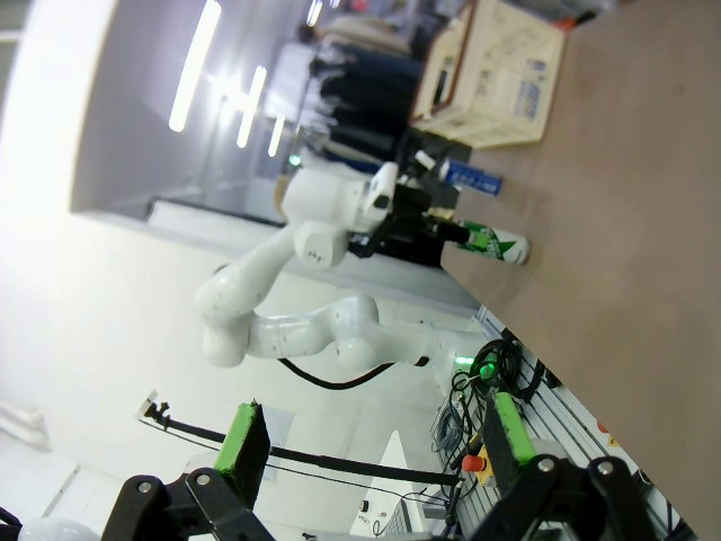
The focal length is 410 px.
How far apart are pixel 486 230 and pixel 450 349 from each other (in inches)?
13.90

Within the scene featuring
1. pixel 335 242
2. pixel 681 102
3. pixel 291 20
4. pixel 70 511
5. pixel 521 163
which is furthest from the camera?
pixel 291 20

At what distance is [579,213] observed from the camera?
21.84 inches

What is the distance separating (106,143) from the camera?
1612 mm

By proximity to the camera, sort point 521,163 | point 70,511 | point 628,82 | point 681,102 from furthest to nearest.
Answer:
point 70,511 > point 521,163 > point 628,82 > point 681,102

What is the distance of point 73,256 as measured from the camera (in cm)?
154.1

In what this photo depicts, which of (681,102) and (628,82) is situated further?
(628,82)

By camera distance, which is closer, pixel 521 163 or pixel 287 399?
pixel 521 163

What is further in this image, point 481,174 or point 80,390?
point 80,390

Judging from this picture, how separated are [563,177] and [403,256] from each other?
1.275 metres

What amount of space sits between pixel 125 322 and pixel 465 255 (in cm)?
147.8

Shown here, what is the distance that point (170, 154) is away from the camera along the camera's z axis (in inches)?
82.43

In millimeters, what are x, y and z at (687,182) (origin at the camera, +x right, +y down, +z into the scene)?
(367, -109, 348)

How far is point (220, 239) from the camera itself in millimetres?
1671

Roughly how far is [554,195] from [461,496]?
2.200 feet

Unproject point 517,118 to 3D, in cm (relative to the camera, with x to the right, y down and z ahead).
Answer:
(28.7, -29.2, 67.7)

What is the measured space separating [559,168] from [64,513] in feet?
8.659

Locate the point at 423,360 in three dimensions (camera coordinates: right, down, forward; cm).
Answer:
(15.1, 19.6, 97.5)

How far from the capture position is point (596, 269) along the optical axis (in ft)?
1.623

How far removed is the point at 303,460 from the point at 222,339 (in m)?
0.319

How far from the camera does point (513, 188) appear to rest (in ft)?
2.566

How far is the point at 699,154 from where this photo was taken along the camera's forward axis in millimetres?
331

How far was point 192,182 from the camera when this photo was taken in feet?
7.689
